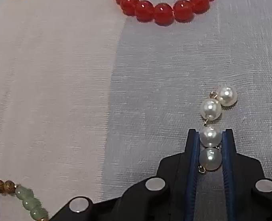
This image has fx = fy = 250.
> Guess how far pixel x=249, y=13 is from the lens. Report lengths in inches.
Roughly 5.5 inches from the viewpoint.
> From the camera, how far is pixel x=24, y=45 (inches)?
Roughly 7.0 inches from the viewpoint.
> I'm wondering how far pixel x=99, y=217 is from pixel x=164, y=87. Report lengths in inches.
Around 3.2 inches, point to point.
> From this vantage point, how far off is pixel x=99, y=217 (inches)?
Its depth is about 3.1 inches.
> Camera-to-pixel x=122, y=120 range (inches)?
Looks like 5.3 inches.
> I'd like the distance from the camera to pixel x=53, y=59. Report lengths in inches.
It's 6.5 inches away.
> So is pixel x=164, y=87 further from the camera than 8.7 inches, would you say?
no
